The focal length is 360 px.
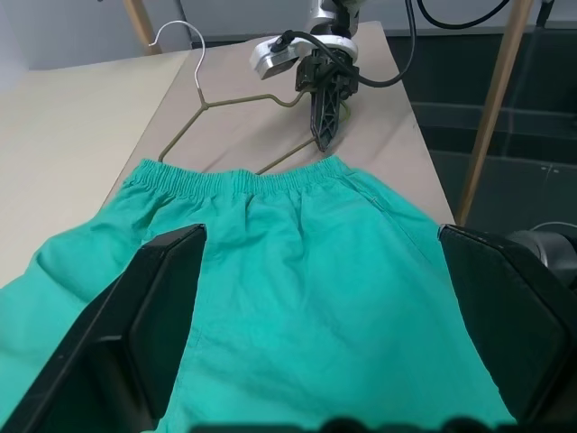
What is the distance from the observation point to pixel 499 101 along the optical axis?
73.1 cm

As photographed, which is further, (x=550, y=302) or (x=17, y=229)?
(x=17, y=229)

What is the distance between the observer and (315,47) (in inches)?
13.99

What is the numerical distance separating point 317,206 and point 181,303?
10.03 inches

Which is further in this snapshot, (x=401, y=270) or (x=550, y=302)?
(x=401, y=270)

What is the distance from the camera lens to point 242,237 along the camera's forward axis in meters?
0.320

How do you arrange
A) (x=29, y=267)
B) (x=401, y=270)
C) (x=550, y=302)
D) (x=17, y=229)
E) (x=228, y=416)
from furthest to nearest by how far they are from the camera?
1. (x=17, y=229)
2. (x=29, y=267)
3. (x=401, y=270)
4. (x=228, y=416)
5. (x=550, y=302)

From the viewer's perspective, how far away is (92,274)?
1.059 ft

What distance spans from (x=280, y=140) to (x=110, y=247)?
22.9 centimetres

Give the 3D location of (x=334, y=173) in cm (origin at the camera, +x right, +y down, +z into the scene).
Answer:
(4.8, -4.5, 35.5)

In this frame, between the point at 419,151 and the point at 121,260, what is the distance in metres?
0.328

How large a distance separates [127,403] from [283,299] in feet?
0.710

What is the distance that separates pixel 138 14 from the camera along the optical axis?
697 millimetres

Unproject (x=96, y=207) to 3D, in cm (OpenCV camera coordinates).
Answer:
(-22.5, -1.2, 41.5)

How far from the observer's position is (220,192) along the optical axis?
35.7cm

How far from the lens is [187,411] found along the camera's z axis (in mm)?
225

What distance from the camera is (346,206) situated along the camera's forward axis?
0.325 m

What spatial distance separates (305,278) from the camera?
0.286 meters

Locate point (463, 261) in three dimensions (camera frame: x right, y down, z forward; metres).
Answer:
(0.046, 0.011, 0.091)

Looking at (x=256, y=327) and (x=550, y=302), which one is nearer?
(x=550, y=302)

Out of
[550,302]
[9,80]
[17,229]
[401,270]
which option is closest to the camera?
[550,302]

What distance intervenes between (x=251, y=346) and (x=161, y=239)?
7.49 inches

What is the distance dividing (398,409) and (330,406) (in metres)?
0.040
